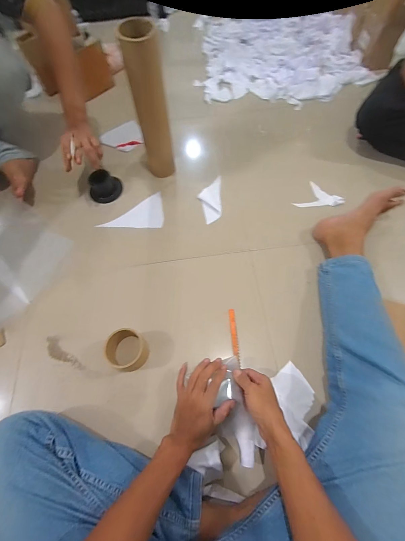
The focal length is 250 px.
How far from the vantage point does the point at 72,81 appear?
66.9 cm

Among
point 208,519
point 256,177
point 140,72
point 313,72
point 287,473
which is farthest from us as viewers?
point 313,72

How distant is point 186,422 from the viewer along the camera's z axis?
1.556 ft

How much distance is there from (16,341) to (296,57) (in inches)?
57.55

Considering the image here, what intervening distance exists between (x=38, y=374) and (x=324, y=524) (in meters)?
0.607

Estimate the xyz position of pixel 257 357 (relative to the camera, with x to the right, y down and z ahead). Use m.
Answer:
(0.130, 0.206, 0.590)

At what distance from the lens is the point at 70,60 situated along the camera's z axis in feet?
2.128

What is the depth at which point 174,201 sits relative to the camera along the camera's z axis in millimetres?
798

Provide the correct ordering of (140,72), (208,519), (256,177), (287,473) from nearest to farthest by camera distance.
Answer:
(287,473) < (208,519) < (140,72) < (256,177)

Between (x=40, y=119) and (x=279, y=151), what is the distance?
0.842m

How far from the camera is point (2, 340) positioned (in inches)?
24.51

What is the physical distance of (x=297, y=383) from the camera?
55.1 cm

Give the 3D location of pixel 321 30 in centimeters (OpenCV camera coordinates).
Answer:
(55.2, -110.7, 115.7)

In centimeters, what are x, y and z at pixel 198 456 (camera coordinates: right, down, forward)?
(-0.7, 35.9, 48.3)

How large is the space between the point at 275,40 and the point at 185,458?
1620 mm

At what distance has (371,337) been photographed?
1.659 ft

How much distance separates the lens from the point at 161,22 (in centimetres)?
130.6

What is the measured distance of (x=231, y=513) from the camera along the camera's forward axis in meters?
0.429

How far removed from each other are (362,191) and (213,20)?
4.178 feet

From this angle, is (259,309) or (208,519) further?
(259,309)

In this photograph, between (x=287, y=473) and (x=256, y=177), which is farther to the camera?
(x=256, y=177)

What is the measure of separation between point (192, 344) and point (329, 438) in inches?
12.54

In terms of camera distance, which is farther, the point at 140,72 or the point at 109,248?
the point at 109,248
